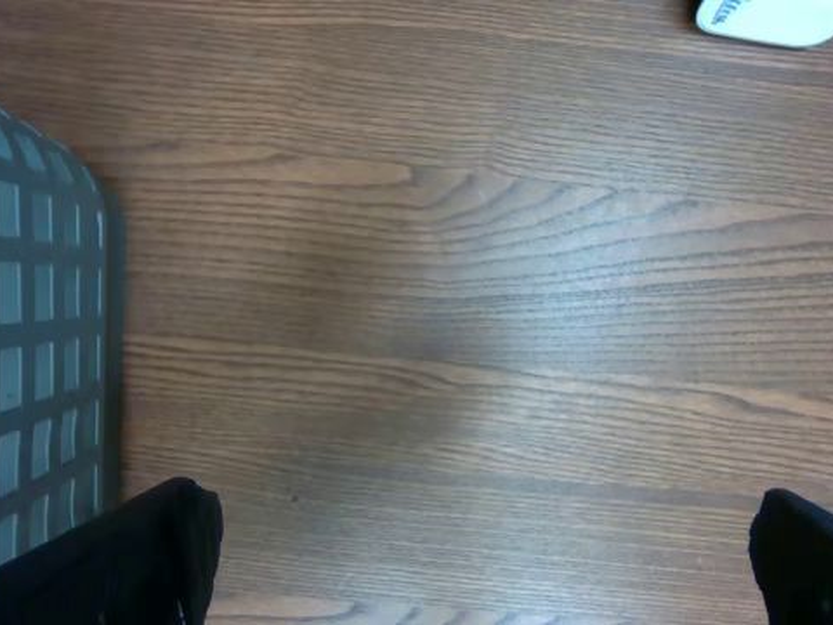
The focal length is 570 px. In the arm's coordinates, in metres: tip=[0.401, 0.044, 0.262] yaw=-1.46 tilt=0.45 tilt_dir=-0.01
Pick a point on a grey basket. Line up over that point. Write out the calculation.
Grey basket: pixel (21, 216)
Going straight down, the gripper lands at: (456, 362)
Offset right in the picture ~ -0.187 m
Offset up in the picture ~ 0.072 m
Picture right, in the arm's axes = (cos(yaw), sin(yaw)) = (cos(-1.46), sin(-1.46)) = (0.111, -0.994)
Picture up, in the arm's axes = (-sin(yaw), cos(yaw)) = (0.994, 0.111)
Move = offset right * picture right + offset up * picture up = -0.187 * (0.111, -0.994) + 0.072 * (0.994, 0.111) = (0.051, 0.194) m
New position = tip + move = (0.401, 0.044) + (0.051, 0.194) = (0.452, 0.238) m
Distance to move = sqrt(0.051**2 + 0.194**2) = 0.201 m
Already lined up (within 0.02 m)? 0.201 >= 0.02, so no
